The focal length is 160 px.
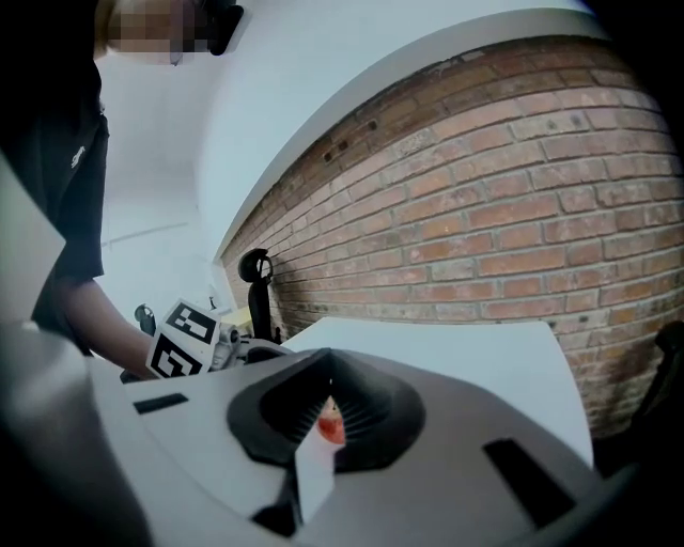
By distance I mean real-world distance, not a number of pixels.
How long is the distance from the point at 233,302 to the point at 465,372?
235.5 centimetres

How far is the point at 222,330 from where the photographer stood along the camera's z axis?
168 mm

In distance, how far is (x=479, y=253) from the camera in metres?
0.312

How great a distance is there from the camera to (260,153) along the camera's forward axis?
49.9 centimetres

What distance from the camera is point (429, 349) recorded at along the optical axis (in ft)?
1.119

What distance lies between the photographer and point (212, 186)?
98.4cm

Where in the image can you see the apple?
[331,427]

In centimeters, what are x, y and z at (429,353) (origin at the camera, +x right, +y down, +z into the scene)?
(20.8, 18.9, 33.1)

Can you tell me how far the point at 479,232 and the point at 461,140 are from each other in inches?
8.58

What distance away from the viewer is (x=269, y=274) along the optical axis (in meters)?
0.806

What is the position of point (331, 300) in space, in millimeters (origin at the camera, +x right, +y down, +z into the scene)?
(-36, 118, 674)

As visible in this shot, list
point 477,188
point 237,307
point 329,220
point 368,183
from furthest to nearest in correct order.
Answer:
1. point 237,307
2. point 329,220
3. point 368,183
4. point 477,188

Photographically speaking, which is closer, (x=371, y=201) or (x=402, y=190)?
(x=402, y=190)

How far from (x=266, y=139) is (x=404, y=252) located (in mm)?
613

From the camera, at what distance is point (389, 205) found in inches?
16.59

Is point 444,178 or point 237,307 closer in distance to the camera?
point 444,178

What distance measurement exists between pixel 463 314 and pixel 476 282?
9.6cm

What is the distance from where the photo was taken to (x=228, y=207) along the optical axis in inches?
32.79
